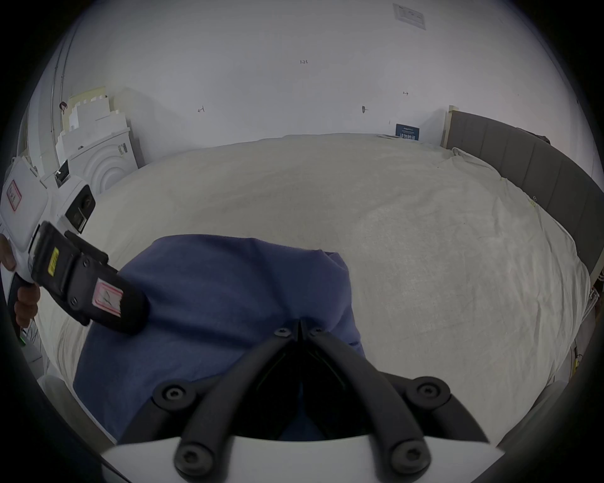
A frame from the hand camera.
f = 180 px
Query: Please report the distance between the lens and the spot at [378, 194].
Result: Approximately 11.2 inches.
Query: is the camera less than 5.5 inches away from the spot at [335, 196]
Write 1 for yes and 0 for no.
Result: 0
Query: Range to the spot at [354, 253]?
Result: Looks like 7.4 inches.
Query: Judge whether the spot at [249, 202] lies more than 8 inches away from the camera. Write 1 for yes and 0 for no.
Result: 1
